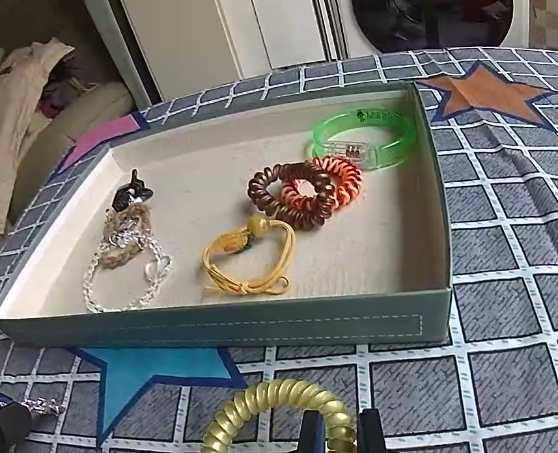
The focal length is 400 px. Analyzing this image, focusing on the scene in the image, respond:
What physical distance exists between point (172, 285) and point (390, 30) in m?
1.196

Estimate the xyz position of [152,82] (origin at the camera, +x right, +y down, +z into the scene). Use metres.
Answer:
(-0.387, -0.452, 1.128)

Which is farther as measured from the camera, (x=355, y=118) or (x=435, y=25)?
(x=435, y=25)

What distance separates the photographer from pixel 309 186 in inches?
10.65

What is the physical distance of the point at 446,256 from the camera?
155 mm

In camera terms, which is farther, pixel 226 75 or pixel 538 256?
pixel 226 75

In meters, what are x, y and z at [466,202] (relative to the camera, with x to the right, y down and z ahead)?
(0.111, -0.019, 0.224)

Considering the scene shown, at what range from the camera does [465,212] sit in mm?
217

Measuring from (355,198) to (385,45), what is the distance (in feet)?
3.732

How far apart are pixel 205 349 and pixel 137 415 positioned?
0.050m

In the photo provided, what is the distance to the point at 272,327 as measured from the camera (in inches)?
6.67

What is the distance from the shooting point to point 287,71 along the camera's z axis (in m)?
0.468

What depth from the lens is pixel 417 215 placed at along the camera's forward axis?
0.720ft

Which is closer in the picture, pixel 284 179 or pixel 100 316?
pixel 100 316

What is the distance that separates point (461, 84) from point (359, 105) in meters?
0.126

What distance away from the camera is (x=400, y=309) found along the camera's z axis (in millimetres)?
147

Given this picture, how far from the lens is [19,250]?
372mm
